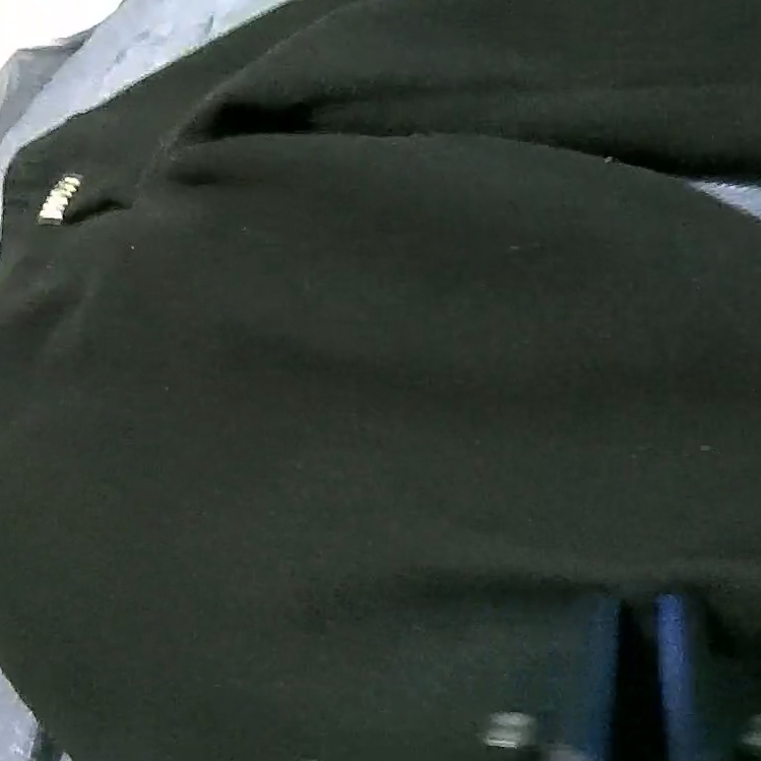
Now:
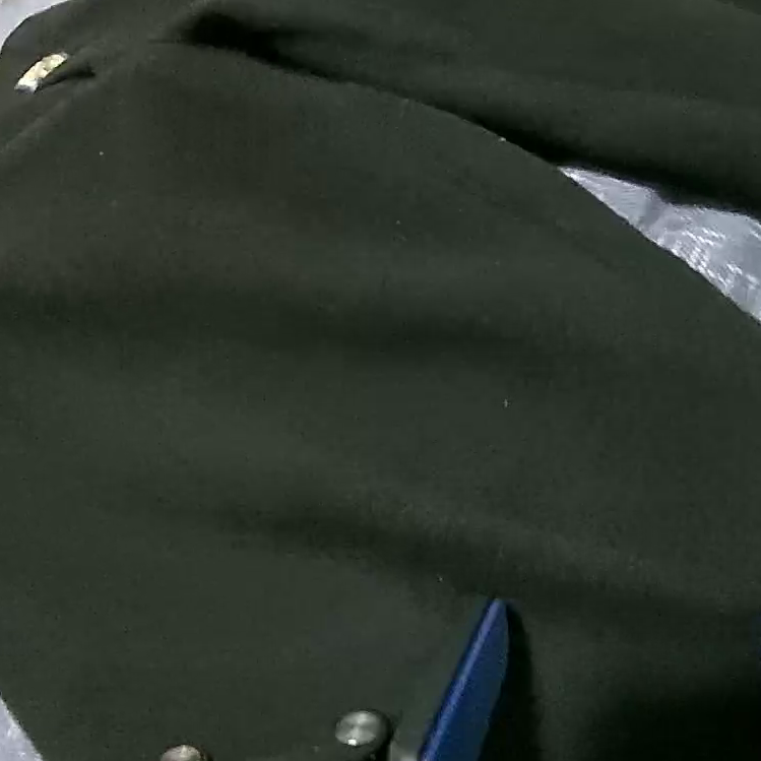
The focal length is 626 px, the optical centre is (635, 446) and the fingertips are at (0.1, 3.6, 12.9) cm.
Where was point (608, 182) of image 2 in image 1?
[727, 188]
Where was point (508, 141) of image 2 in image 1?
[616, 161]
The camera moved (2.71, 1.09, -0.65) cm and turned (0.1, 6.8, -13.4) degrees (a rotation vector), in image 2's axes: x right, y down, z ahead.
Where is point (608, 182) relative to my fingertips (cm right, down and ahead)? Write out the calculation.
In image 1: (727, 188)
Lens distortion: too large to triangulate
Depth ~ 15.9 cm
Right of the camera ~ -0.7 cm
Down from the camera ~ -7.2 cm
From the fingertips = (right, down, depth) - fingertips = (-0.7, -7.2, 15.9) - (0.1, 3.6, 12.9) = (-0.8, -10.8, 3.0) cm
Between the fingers? no
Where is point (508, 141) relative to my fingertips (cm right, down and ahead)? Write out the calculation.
In image 1: (616, 161)
Lens distortion: too large to triangulate
Depth ~ 15.1 cm
Right of the camera ~ -3.4 cm
Down from the camera ~ -8.2 cm
From the fingertips = (right, down, depth) - fingertips = (-3.4, -8.2, 15.1) - (0.1, 3.6, 12.9) = (-3.5, -11.8, 2.2) cm
Between the fingers? no
